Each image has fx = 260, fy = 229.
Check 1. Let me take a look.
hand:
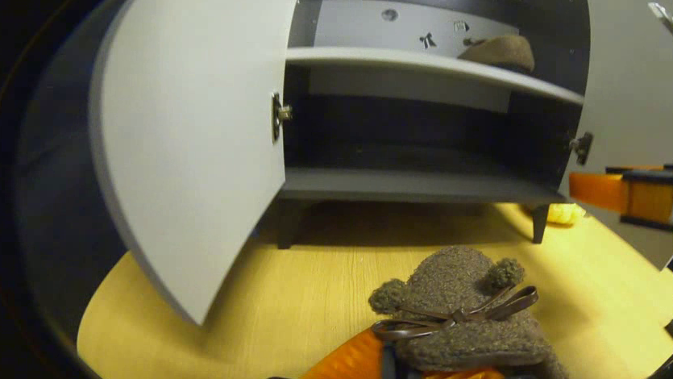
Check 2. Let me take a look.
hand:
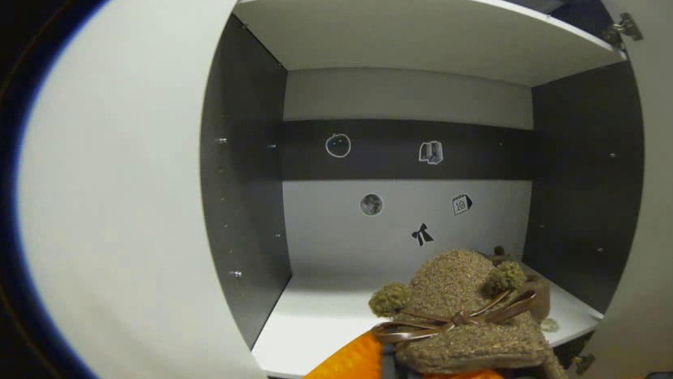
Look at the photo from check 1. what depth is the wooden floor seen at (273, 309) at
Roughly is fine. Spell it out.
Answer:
twenty-nine centimetres
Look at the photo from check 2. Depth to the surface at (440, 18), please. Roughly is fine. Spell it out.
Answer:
twenty-one centimetres
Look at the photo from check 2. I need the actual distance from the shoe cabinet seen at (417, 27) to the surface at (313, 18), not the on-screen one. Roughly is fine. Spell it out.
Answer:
thirteen centimetres
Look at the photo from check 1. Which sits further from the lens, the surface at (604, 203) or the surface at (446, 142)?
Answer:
the surface at (446, 142)
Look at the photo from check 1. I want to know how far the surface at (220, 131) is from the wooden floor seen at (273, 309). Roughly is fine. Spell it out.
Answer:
twenty-four centimetres
